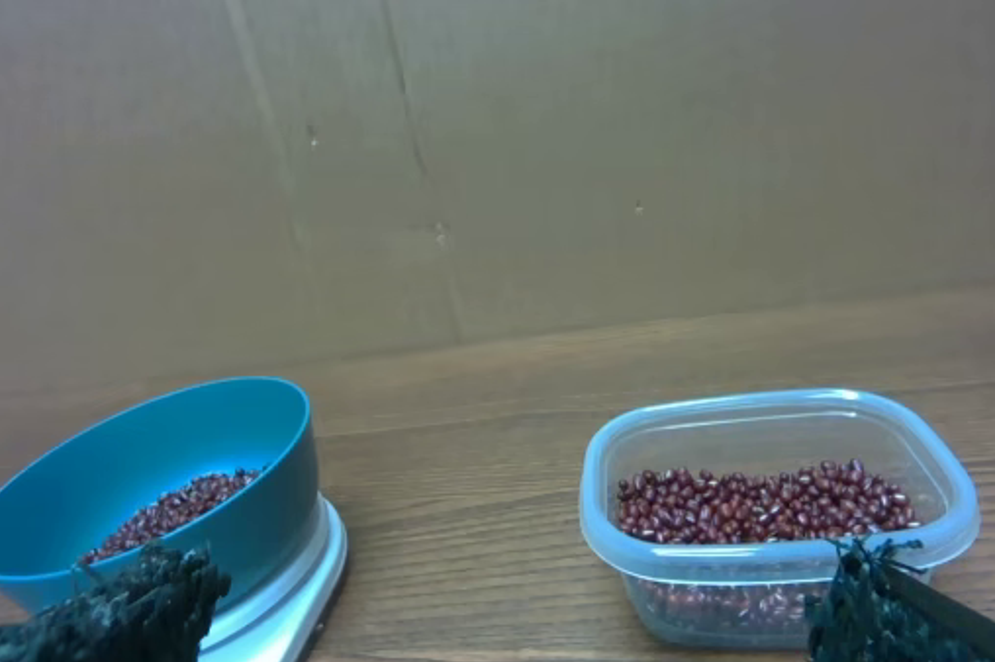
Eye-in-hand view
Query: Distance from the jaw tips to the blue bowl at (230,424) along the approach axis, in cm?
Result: Approximately 27.9cm.
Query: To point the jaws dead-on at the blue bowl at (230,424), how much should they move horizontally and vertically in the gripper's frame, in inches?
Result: Left by 7.5in, down by 5.6in.
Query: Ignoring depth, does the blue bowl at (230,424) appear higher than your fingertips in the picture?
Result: Yes.
